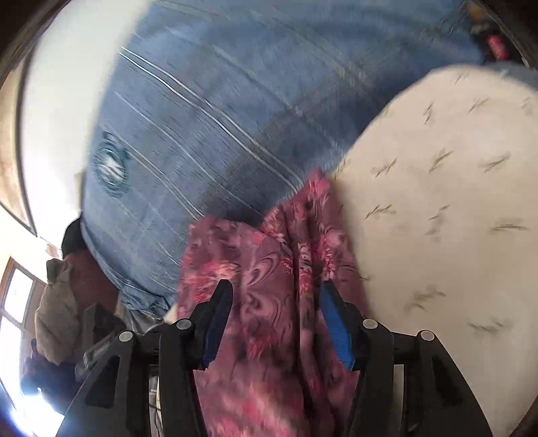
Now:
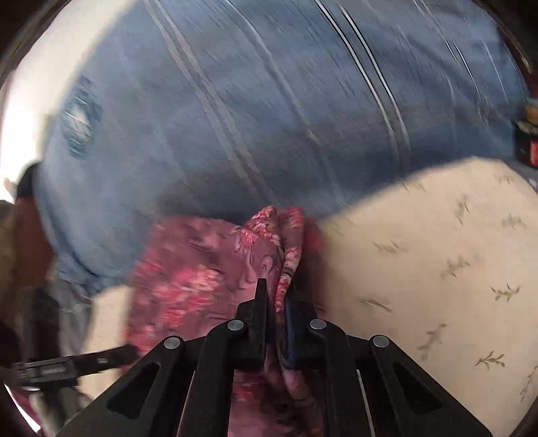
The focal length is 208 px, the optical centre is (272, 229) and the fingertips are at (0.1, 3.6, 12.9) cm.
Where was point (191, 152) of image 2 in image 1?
[213, 157]
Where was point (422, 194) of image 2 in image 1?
[392, 116]
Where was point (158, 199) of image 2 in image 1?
[197, 203]
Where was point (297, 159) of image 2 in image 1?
[294, 132]
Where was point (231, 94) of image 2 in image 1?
[228, 104]
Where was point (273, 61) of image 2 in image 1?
[246, 69]
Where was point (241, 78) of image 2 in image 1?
[229, 90]
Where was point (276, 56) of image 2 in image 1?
[247, 65]
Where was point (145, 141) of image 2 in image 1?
[173, 163]
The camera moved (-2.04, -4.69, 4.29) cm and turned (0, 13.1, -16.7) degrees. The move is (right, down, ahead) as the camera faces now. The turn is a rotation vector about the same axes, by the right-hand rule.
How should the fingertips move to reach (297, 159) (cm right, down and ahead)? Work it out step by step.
Same point in image 1: (294, 132)
Lens distortion: too large to triangulate
Depth ~ 21.5 cm
Right of the camera ~ 2.7 cm
Down from the camera ~ -7.6 cm
From the fingertips = (right, down, depth) - fingertips = (2.7, -7.6, 21.5) - (0.1, 3.6, 12.9) = (2.6, -11.2, 8.6) cm
Would the fingertips close on that exact spot? no
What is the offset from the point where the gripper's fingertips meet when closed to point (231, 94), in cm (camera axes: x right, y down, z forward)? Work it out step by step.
Same point in image 1: (228, 104)
Lens distortion: too large to triangulate
Depth ~ 18.9 cm
Right of the camera ~ -4.4 cm
Down from the camera ~ -14.7 cm
From the fingertips = (right, down, depth) - fingertips = (-4.4, -14.7, 18.9) - (0.1, 3.6, 12.9) = (-4.5, -18.3, 6.0) cm
Would the fingertips close on that exact spot? no
